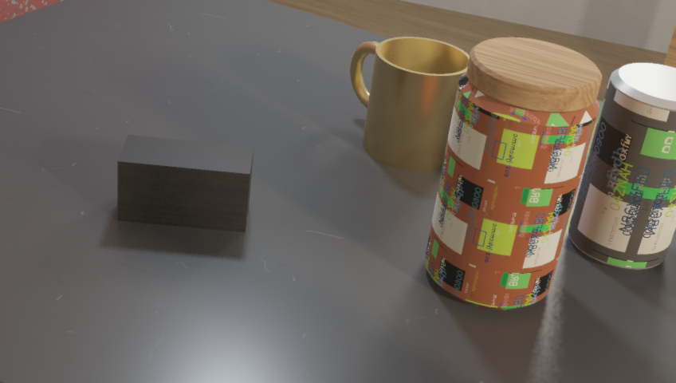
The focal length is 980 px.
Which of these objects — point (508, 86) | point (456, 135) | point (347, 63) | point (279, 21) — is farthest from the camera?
point (279, 21)

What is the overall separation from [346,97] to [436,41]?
110 mm

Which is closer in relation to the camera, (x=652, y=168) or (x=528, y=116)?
(x=528, y=116)

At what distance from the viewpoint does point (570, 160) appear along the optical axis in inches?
21.05

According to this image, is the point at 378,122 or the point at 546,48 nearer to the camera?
the point at 546,48

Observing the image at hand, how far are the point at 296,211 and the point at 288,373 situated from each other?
16.4 cm

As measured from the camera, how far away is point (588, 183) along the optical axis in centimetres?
63.2

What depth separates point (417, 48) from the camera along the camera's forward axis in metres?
0.748

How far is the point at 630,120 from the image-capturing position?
59.1 centimetres

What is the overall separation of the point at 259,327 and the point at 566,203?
18.7 centimetres

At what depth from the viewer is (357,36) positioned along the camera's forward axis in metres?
0.948

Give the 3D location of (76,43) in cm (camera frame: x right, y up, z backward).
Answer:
(-22.9, 13.0, -85.5)

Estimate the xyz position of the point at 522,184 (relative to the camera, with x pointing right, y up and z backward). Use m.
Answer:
(0.101, 0.004, -0.535)

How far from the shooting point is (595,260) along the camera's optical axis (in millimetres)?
642

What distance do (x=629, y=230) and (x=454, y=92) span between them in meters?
0.160

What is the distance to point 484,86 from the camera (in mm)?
526

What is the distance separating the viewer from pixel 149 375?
501mm
